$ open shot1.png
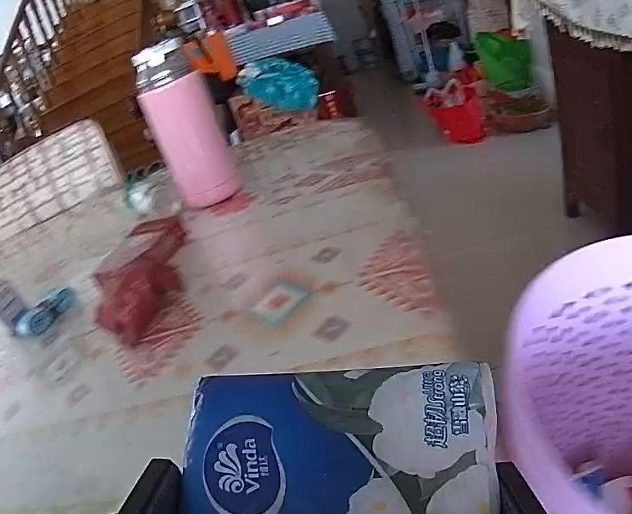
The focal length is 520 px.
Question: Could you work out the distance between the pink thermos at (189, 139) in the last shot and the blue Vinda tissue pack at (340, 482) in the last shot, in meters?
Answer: The distance is about 0.47 metres.

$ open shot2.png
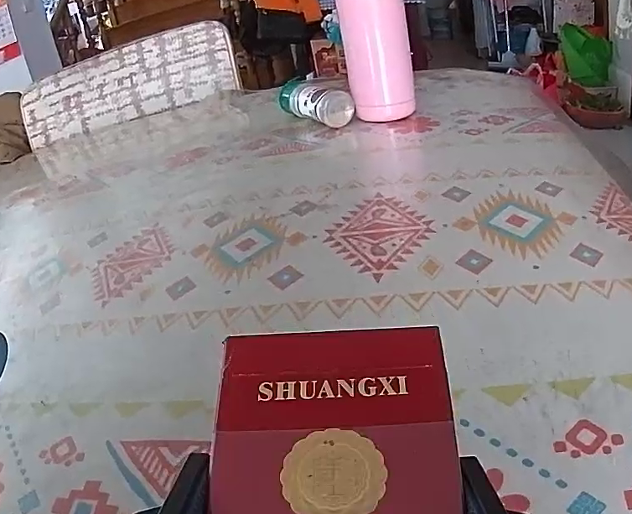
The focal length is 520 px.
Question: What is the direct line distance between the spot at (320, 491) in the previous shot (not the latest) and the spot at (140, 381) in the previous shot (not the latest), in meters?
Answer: The distance is about 0.25 metres.

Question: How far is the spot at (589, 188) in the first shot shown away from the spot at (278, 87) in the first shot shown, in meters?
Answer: Approximately 1.63 metres.

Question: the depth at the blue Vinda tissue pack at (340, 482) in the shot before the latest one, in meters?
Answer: The blue Vinda tissue pack at (340, 482) in the shot before the latest one sits about 0.10 metres away.

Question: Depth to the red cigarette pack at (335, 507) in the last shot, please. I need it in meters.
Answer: 0.10 metres.

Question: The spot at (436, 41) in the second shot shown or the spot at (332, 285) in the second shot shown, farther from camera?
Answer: The spot at (436, 41) in the second shot shown.

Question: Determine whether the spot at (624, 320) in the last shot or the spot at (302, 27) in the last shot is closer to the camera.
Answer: Pretty sure it's the spot at (624, 320) in the last shot.

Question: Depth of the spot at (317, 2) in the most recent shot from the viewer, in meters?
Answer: 2.68 metres.

